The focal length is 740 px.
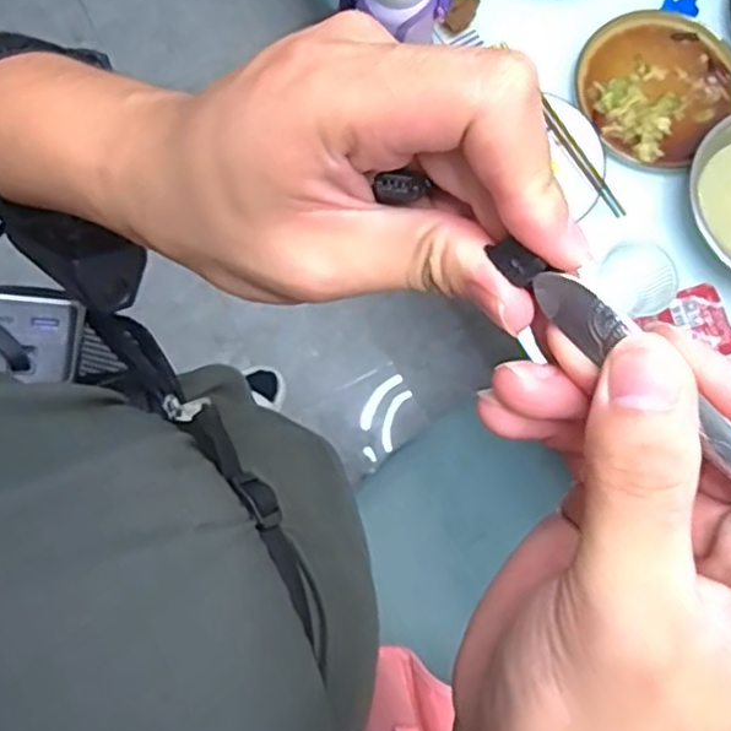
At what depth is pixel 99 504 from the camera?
0.28 metres

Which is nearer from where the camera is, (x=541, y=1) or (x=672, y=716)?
(x=672, y=716)

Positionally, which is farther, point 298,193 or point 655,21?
point 655,21

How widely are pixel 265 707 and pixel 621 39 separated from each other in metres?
0.85

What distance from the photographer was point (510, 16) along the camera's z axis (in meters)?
0.87

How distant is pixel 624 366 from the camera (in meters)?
0.17

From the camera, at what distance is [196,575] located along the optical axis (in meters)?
0.31

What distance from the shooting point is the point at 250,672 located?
306 mm

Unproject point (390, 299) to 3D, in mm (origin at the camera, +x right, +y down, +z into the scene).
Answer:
(55, -146, 1604)

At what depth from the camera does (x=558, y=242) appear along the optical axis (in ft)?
0.56

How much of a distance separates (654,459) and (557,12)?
0.86 metres

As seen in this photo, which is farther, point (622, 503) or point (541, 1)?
point (541, 1)

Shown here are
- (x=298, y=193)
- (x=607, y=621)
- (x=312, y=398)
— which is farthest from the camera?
(x=312, y=398)

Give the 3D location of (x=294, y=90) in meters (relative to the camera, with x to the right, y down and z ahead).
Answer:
(-0.016, -0.064, 0.167)

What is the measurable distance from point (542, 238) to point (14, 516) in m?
0.18

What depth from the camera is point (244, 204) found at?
190 mm

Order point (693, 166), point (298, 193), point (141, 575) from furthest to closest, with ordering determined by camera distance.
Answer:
1. point (693, 166)
2. point (141, 575)
3. point (298, 193)

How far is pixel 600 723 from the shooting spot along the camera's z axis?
6.59 inches

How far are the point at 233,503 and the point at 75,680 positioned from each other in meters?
0.12

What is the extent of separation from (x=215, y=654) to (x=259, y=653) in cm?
2.6

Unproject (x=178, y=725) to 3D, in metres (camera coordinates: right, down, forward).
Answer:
(-0.063, 0.119, 0.269)

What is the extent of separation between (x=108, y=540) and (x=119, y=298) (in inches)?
4.01

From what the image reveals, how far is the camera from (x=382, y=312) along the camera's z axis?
1.59 meters
